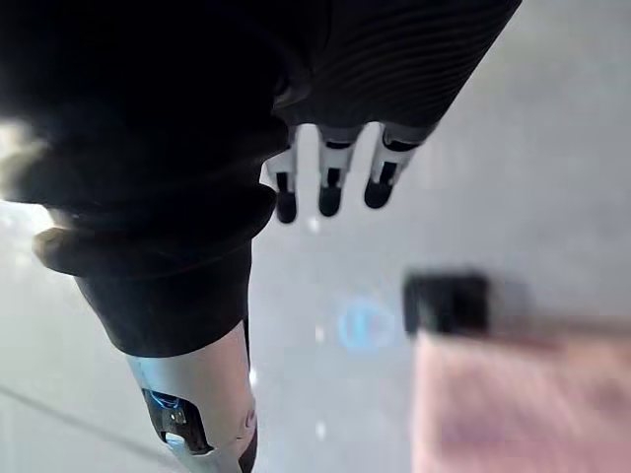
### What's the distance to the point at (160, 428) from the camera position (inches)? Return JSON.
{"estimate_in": 2.9}

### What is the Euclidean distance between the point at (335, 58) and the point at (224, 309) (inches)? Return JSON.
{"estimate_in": 2.3}

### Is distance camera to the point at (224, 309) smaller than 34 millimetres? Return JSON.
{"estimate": false}

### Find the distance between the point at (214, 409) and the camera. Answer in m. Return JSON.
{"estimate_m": 0.074}

